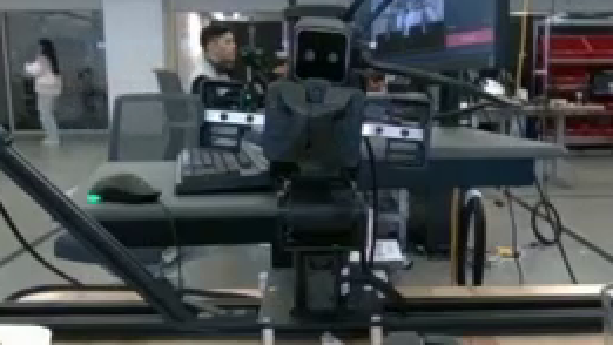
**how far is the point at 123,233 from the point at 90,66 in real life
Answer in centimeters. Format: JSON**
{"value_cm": 455.8}

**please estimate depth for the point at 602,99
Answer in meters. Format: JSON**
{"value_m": 5.592}

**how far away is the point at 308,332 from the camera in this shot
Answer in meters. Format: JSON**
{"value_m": 0.744}

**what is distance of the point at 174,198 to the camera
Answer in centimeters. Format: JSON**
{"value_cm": 117.8}

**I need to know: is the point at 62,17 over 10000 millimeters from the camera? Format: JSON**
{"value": false}

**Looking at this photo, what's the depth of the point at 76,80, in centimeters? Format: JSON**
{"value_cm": 542.7}

